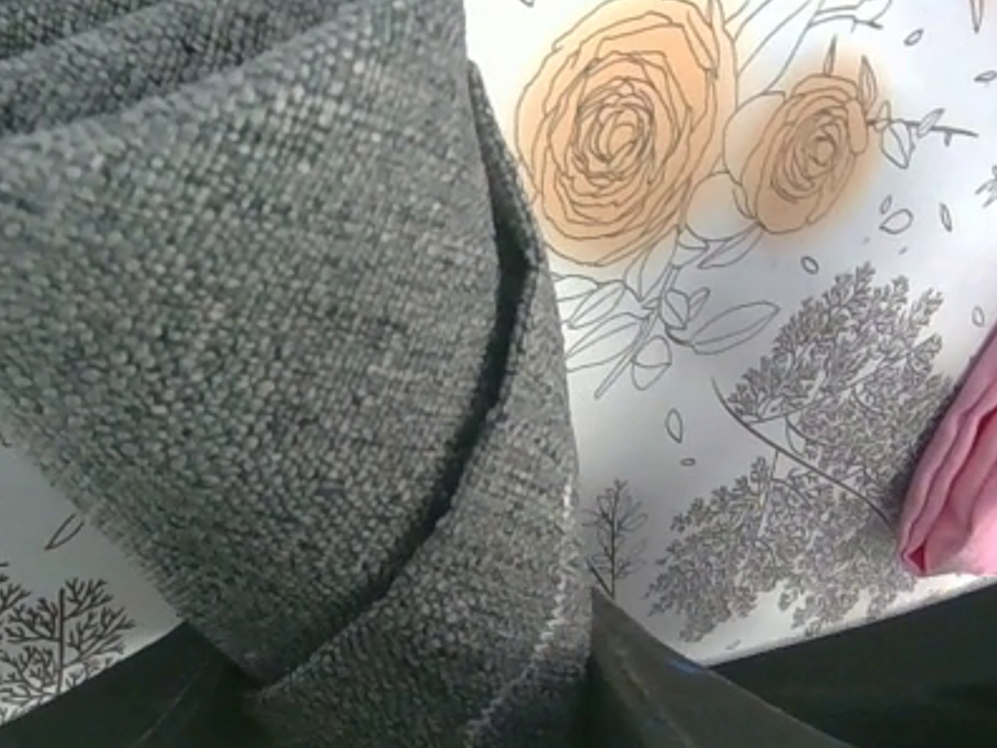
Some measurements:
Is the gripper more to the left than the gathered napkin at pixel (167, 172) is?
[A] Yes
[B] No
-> B
